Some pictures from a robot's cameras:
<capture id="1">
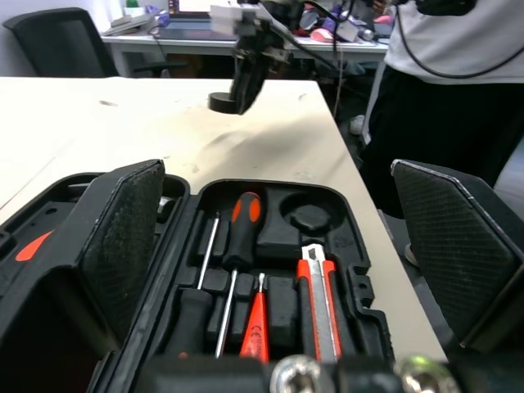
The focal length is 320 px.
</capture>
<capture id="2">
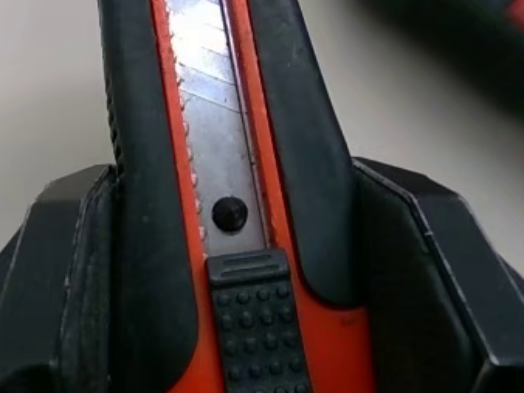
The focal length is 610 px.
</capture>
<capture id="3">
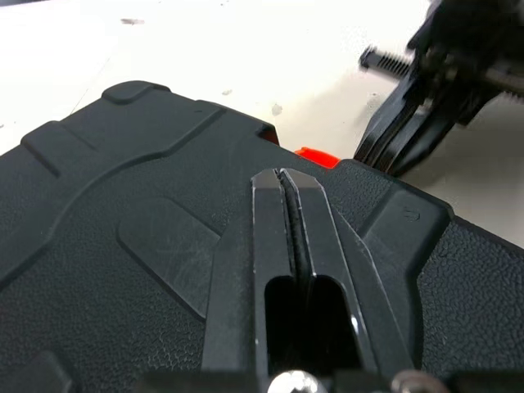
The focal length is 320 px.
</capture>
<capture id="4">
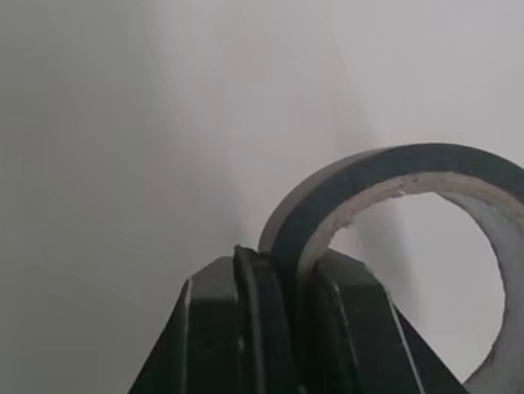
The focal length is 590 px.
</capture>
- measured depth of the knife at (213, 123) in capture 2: 94 mm.
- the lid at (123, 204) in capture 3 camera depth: 128 mm.
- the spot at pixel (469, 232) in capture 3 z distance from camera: 107 mm.
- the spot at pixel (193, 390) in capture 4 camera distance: 63 mm.
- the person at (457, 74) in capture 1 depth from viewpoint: 718 mm.
